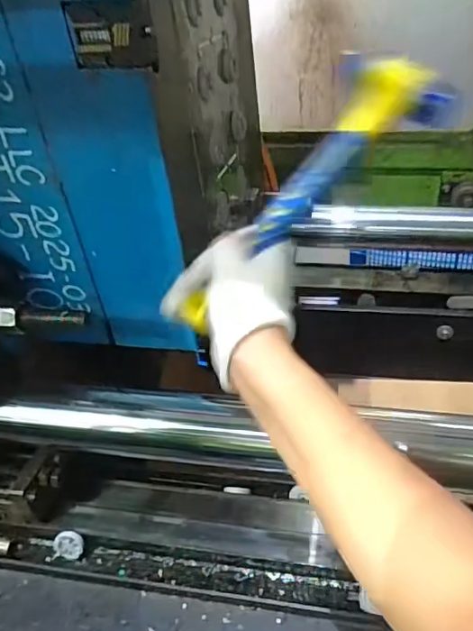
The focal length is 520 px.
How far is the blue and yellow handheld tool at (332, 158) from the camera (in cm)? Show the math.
Opposite edges: (176, 314), (439, 77)
Actual size parallel to the image plane ≈ 27.0 cm
Size in pixels = √((439 − 176)² + (314 − 77)²) = 354 px
Depth = focal length × actual size ÷ size in pixels = 520 × 27.0 ÷ 354 = 39.7 cm
